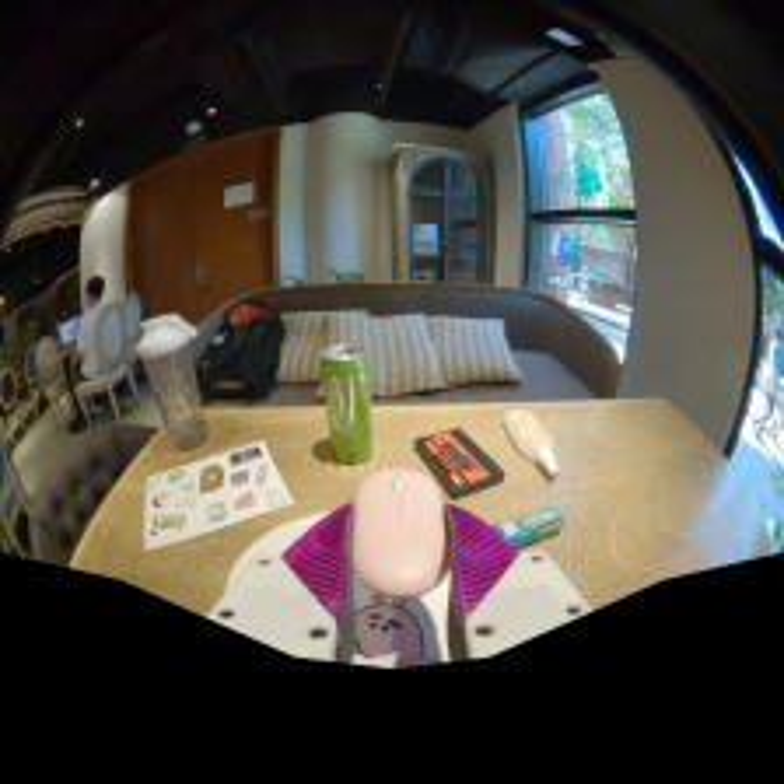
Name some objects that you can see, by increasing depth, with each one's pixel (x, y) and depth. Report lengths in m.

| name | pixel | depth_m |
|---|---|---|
| white sticker sheet | [208, 495] | 0.334 |
| clear plastic cup | [166, 351] | 0.340 |
| green soda can | [344, 369] | 0.347 |
| white plastic bottle | [523, 428] | 0.436 |
| black backpack | [243, 358] | 1.134 |
| striped pillow | [400, 355] | 1.151 |
| striped pillow | [470, 351] | 1.163 |
| gray sofa | [558, 355] | 1.262 |
| striped pillow | [302, 330] | 1.320 |
| glass door cabinet | [439, 197] | 2.147 |

